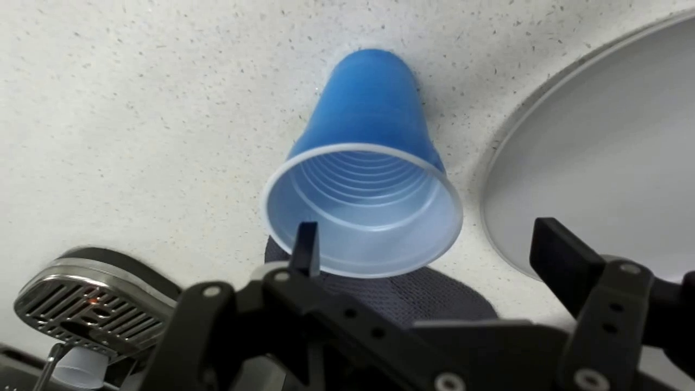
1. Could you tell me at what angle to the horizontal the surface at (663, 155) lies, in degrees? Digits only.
1
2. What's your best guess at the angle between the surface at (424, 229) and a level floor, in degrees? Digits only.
83
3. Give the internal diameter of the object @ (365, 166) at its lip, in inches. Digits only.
3
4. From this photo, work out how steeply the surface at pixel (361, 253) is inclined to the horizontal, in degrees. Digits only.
82
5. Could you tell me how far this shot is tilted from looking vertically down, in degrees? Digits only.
45
